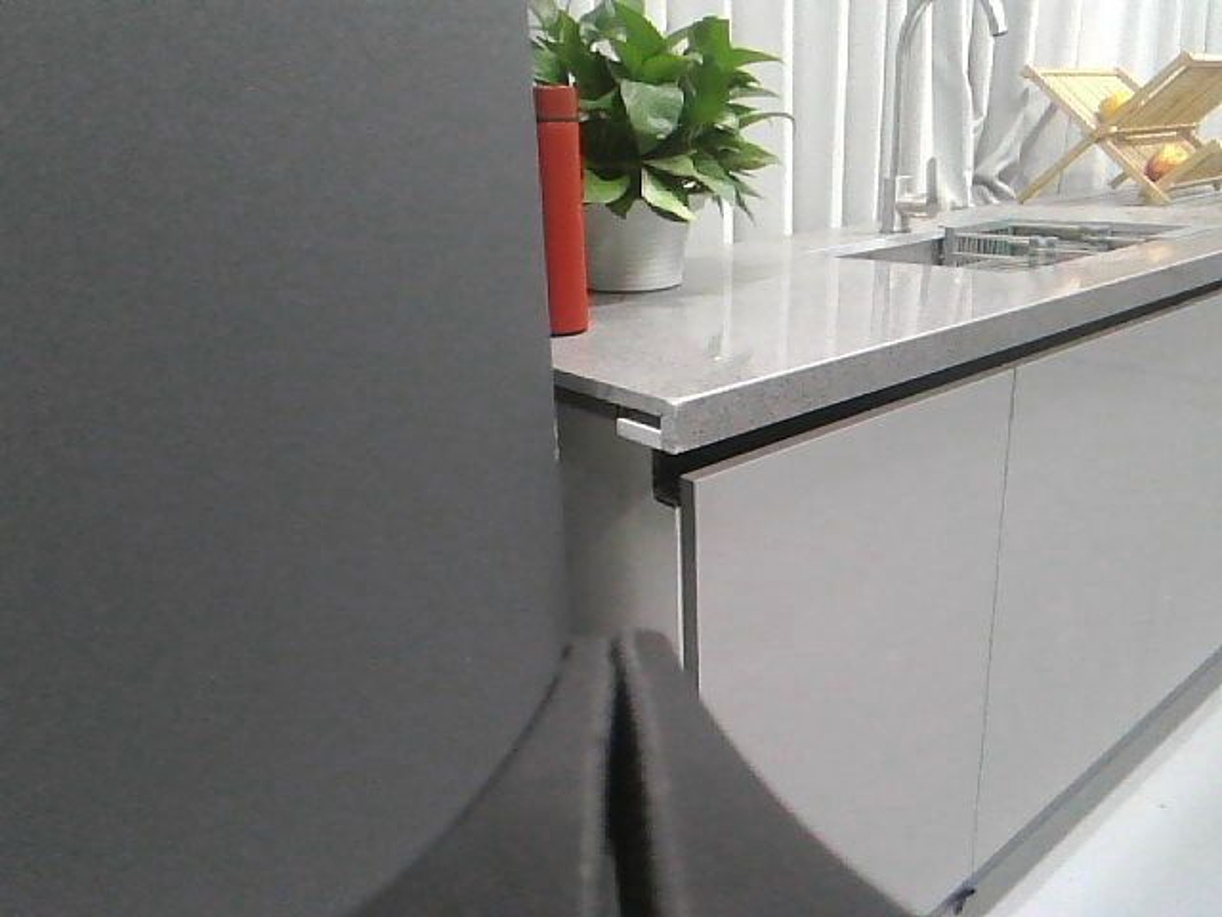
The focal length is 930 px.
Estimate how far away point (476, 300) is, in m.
0.568
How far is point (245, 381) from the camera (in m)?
0.481
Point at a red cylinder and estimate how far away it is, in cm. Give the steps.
Pixel: (554, 100)
Edges: (555, 87), (570, 333)
Span in pixels = sqrt((570 - 555)^2 + (333 - 87)^2) = 246 px
Actual span: about 24.9 cm
Distance = focal length * actual span / span in pixels = 930 * 24.9 / 246 = 94.1 cm
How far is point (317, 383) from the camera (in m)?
0.505
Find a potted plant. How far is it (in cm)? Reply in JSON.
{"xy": [663, 100], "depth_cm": 111.5}
